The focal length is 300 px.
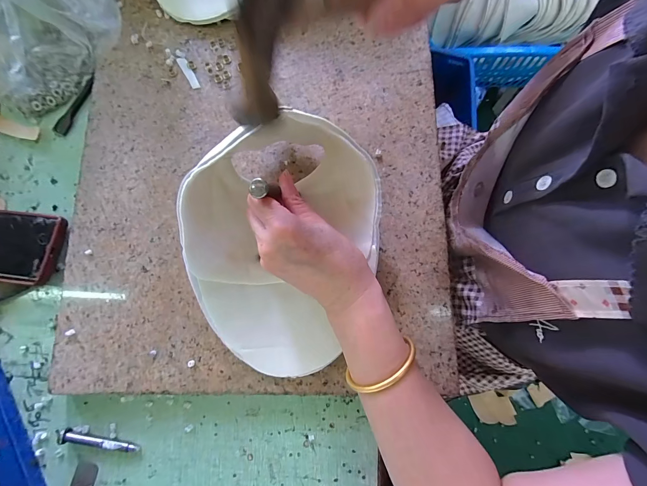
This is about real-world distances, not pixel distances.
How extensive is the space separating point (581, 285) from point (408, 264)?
138 millimetres

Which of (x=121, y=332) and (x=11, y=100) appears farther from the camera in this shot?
(x=11, y=100)

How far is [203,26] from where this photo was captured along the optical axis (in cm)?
35.5

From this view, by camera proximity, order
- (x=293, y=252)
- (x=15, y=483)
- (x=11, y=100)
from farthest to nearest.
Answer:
(x=11, y=100) > (x=15, y=483) > (x=293, y=252)

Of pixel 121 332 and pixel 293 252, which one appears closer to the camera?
pixel 293 252

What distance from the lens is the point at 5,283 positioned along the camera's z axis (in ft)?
1.056

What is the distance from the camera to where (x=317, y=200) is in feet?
0.985

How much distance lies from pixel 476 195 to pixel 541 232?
86 millimetres

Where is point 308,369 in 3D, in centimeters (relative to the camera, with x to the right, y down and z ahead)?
(-1.4, 11.6, 27.8)

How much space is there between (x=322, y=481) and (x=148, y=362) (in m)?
0.200

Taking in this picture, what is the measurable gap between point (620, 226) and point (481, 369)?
31.9cm

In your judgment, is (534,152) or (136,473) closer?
(534,152)

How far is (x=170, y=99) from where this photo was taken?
1.128 feet

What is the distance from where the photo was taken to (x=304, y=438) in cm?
29.3

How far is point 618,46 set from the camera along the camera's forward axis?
0.188 m

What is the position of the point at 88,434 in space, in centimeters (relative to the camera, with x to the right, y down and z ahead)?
(-23.0, 18.8, 29.8)

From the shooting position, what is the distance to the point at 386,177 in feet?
1.032

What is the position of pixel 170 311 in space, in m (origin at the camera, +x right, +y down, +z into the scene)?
(-0.152, 0.067, 0.300)

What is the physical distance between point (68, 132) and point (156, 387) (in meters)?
0.315

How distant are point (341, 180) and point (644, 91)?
201mm

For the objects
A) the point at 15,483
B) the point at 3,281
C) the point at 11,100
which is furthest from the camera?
the point at 11,100

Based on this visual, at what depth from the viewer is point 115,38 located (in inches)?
13.90

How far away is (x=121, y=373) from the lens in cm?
29.1
